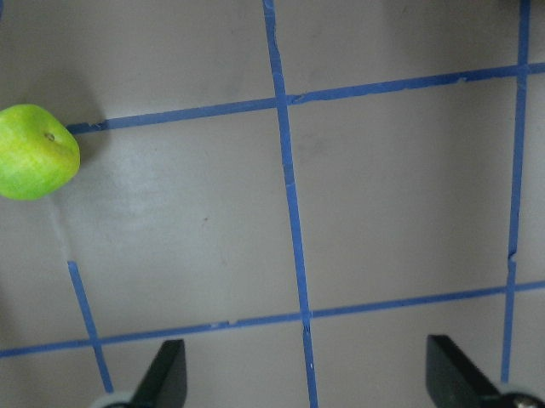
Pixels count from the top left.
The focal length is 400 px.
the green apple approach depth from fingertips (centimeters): 18
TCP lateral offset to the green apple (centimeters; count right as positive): -21
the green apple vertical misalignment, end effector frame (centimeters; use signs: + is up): 8
